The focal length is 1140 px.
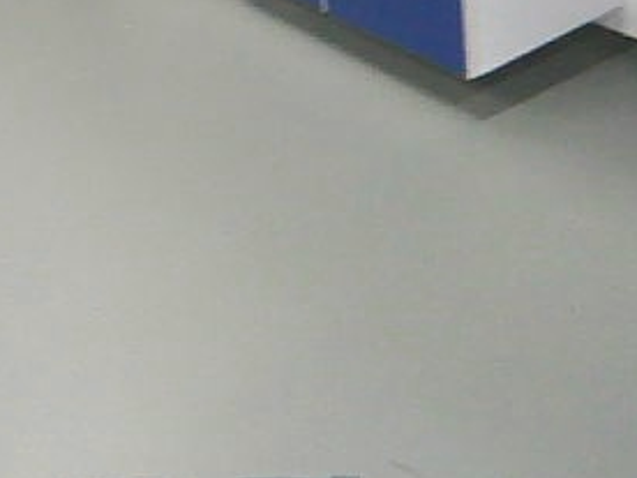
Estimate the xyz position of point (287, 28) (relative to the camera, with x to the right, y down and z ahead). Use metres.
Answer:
(-0.064, -0.420, 2.293)

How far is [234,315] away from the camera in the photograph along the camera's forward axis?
157.0cm

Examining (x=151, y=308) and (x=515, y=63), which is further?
(x=515, y=63)

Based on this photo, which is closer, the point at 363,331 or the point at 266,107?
the point at 363,331

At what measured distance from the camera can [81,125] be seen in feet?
6.834

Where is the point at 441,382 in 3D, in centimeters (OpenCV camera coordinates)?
(15.1, 17.7, 141.9)

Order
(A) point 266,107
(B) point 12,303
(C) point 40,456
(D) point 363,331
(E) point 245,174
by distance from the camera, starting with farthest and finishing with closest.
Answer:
1. (A) point 266,107
2. (E) point 245,174
3. (B) point 12,303
4. (D) point 363,331
5. (C) point 40,456

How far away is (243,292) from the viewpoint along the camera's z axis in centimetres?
161.2

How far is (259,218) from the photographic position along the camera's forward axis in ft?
5.767

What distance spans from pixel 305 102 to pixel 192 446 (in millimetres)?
841

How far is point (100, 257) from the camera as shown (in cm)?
172.6

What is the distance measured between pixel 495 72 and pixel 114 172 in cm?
68.7

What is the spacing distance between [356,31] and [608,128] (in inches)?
23.59

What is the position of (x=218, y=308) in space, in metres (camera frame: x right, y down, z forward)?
(-0.141, 0.097, 1.590)

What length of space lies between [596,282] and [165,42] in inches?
44.52

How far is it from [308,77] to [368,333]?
0.742 meters

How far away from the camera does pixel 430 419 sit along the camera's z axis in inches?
53.82

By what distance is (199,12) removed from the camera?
241.7 centimetres

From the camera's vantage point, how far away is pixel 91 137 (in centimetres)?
203.7

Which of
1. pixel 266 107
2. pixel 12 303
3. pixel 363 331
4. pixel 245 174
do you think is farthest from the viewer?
pixel 266 107

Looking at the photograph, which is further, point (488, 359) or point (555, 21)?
point (555, 21)

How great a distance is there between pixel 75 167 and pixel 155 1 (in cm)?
68.3

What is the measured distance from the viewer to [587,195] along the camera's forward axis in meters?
1.706
